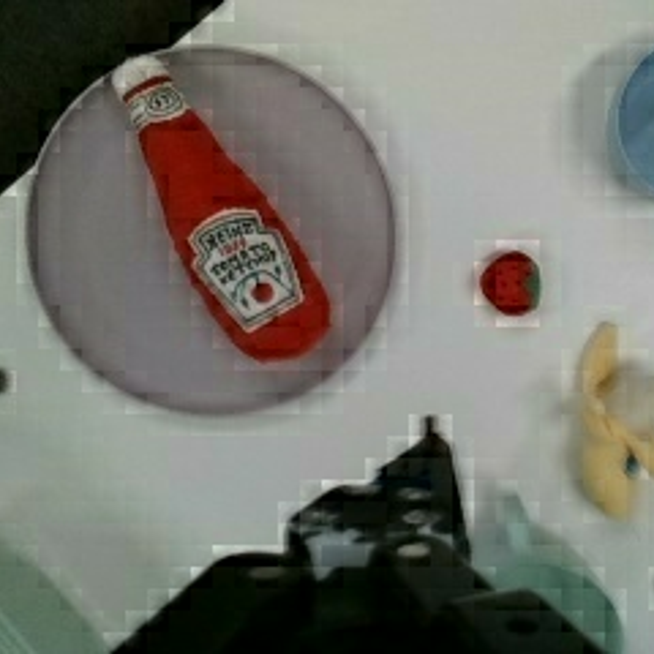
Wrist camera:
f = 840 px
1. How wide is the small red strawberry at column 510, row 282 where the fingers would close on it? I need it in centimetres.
about 4.0 cm
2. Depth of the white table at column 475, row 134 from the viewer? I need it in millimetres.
about 596 mm
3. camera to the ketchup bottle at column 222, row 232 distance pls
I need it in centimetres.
about 52.3 cm
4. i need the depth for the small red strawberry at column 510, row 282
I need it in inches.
about 23.3 in
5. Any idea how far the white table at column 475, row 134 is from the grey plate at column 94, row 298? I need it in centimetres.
about 28.7 cm
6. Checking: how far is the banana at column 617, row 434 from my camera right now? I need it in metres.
about 0.578 m
